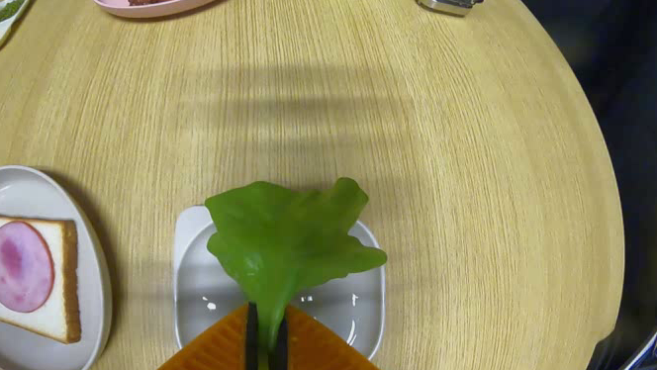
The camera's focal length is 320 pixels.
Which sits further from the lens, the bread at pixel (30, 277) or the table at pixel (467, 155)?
the table
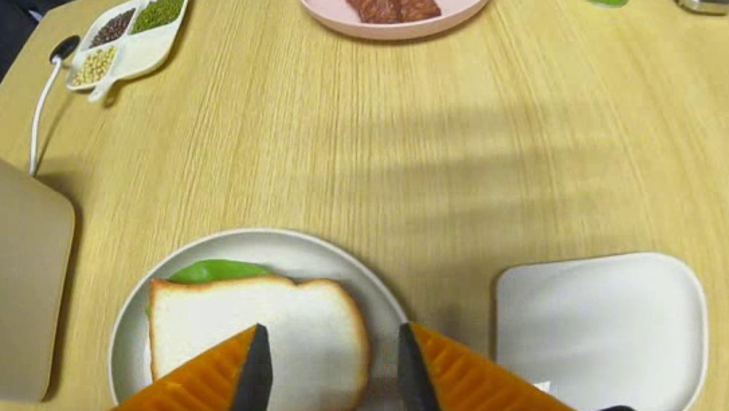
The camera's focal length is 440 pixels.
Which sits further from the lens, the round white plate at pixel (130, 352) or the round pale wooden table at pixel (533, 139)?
the round pale wooden table
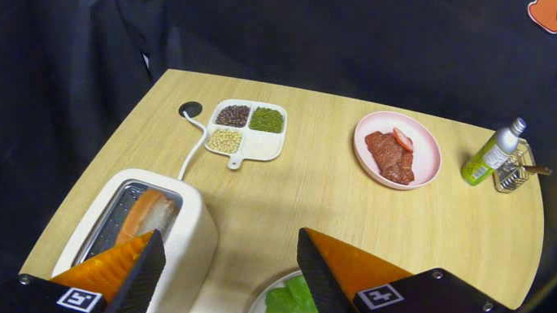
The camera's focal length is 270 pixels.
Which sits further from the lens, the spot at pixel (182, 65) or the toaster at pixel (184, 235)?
the spot at pixel (182, 65)
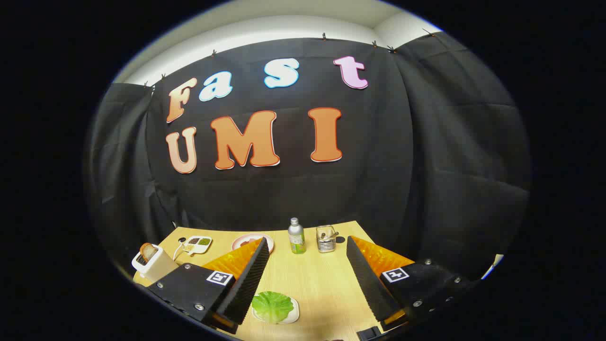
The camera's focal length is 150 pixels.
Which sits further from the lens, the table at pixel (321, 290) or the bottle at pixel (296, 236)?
the bottle
